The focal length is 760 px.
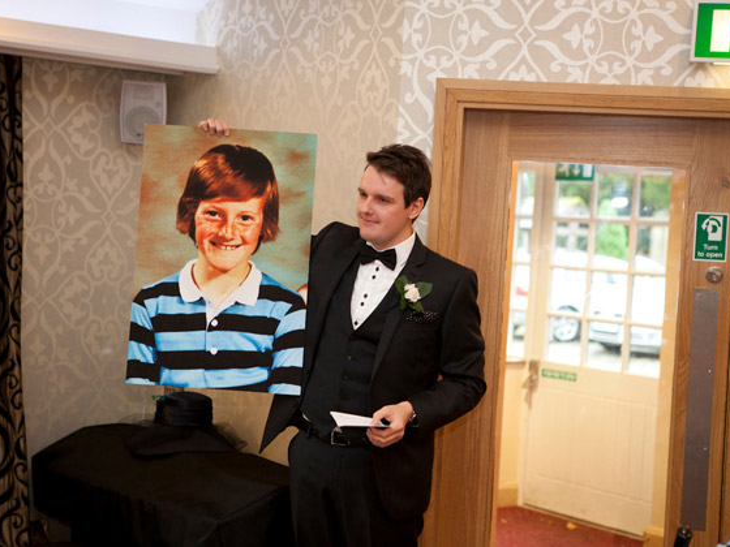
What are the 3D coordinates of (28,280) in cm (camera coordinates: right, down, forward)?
(-163, 3, 365)

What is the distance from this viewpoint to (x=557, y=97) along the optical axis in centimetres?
258

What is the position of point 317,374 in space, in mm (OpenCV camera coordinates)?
(-139, 296, 2217)

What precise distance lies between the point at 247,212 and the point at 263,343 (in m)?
0.39

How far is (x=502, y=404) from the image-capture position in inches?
108

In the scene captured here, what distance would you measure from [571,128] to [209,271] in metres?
1.36

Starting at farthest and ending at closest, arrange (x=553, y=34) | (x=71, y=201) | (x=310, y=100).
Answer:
(x=71, y=201) → (x=310, y=100) → (x=553, y=34)

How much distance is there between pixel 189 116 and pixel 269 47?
0.70 metres

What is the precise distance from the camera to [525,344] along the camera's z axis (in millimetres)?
2717

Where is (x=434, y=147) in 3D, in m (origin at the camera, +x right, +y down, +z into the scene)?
(0.24, -0.44, 2.65)

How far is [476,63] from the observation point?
265cm

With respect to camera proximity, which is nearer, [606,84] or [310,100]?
[606,84]

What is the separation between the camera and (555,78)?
2597mm

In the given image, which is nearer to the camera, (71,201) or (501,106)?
(501,106)

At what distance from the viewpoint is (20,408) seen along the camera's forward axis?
11.4 ft

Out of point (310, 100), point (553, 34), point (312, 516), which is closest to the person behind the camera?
point (312, 516)

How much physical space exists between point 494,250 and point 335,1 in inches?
45.8

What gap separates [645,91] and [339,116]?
3.71 feet

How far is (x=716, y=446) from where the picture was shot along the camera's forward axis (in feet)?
8.54

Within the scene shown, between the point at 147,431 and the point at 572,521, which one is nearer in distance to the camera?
the point at 572,521

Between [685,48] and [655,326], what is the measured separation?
0.94 m

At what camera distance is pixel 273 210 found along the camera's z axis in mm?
2252

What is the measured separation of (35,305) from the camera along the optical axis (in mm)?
3679
